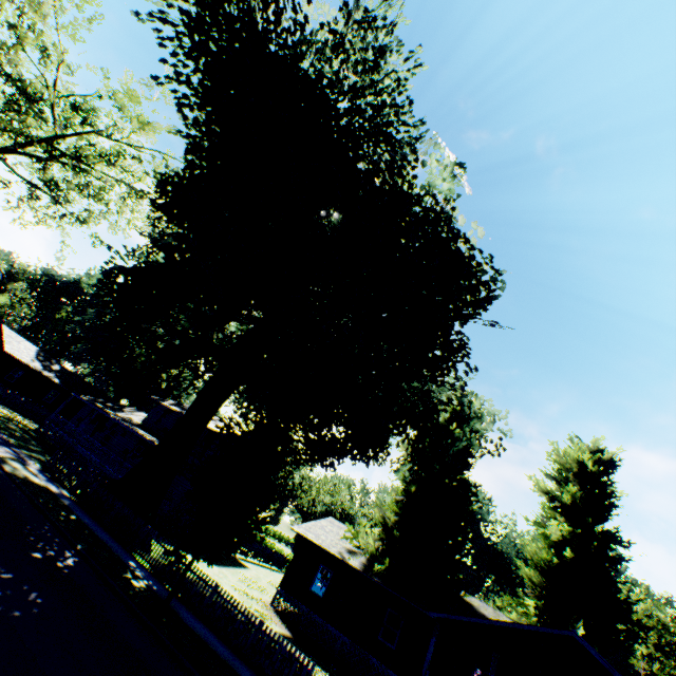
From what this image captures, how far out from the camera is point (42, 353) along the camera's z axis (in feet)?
149

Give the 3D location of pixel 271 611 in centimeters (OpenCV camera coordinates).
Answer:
(-414, 1710, 2117)

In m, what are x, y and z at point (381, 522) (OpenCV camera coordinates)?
(3.22, 13.56, 24.86)

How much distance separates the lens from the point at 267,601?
22828 millimetres

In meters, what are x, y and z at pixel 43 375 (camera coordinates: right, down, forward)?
(-36.99, 4.71, 42.50)

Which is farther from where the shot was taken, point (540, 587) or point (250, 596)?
point (540, 587)

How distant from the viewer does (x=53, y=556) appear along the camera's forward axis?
11.5 metres

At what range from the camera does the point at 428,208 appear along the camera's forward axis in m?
20.5

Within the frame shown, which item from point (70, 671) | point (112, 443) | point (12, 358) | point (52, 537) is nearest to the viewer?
point (70, 671)

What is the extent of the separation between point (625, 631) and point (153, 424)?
4476 cm

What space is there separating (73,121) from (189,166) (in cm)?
1233

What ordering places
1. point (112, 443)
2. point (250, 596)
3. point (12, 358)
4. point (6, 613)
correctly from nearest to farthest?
point (6, 613)
point (250, 596)
point (112, 443)
point (12, 358)

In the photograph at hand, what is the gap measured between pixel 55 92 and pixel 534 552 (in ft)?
161

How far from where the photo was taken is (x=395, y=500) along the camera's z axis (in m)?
26.2

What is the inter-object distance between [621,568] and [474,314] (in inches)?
3624

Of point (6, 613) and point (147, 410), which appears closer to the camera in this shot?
point (6, 613)

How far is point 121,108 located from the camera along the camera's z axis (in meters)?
21.3

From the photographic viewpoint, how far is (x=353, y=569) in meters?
22.1

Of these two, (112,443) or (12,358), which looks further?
(12,358)

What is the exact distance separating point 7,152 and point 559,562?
165 feet

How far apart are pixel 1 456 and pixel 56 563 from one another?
443 inches

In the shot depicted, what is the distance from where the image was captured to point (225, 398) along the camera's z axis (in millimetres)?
22453

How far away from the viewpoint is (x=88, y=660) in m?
7.77
